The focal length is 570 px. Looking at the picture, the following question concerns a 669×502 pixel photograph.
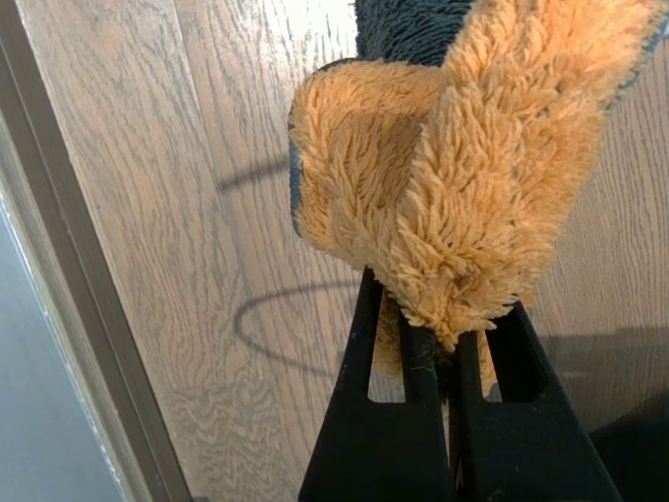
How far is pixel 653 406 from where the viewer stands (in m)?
0.538

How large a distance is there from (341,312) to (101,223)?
0.719 ft

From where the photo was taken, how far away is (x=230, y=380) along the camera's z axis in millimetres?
560

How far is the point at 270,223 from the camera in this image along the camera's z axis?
0.494 metres

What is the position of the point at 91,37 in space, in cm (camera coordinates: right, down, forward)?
(-18.0, -15.9, 44.3)

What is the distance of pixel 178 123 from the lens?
46.4 cm

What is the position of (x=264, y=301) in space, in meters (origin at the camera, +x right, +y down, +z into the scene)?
(-0.062, 0.047, 0.524)

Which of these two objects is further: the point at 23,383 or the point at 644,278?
the point at 644,278

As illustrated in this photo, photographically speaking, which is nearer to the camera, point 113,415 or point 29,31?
point 29,31

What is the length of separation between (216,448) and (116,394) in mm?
134

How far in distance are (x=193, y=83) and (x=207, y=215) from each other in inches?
4.25

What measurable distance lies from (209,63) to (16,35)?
13.6 centimetres

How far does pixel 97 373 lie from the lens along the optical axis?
0.492 meters

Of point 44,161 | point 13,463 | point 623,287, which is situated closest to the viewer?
point 13,463

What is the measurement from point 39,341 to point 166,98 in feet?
0.683

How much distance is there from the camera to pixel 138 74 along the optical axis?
451 mm

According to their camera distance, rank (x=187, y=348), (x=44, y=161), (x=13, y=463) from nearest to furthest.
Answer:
(x=13, y=463) < (x=44, y=161) < (x=187, y=348)

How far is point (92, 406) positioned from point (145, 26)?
1.011 feet

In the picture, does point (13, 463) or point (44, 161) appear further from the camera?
point (44, 161)

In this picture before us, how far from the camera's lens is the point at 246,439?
1.930 feet

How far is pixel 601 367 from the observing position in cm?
52.5

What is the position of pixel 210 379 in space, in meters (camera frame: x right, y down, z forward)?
(-0.118, 0.125, 0.561)

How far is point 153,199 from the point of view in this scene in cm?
49.0
